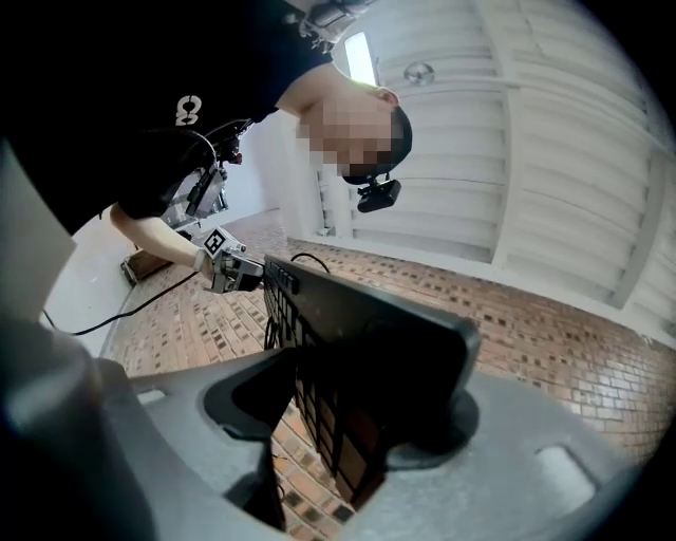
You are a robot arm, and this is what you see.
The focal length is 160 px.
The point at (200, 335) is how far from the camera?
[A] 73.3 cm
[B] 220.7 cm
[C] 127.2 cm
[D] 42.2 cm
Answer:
A
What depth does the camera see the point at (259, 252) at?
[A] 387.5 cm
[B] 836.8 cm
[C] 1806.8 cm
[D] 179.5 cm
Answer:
D
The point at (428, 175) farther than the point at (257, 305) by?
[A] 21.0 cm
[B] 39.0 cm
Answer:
A
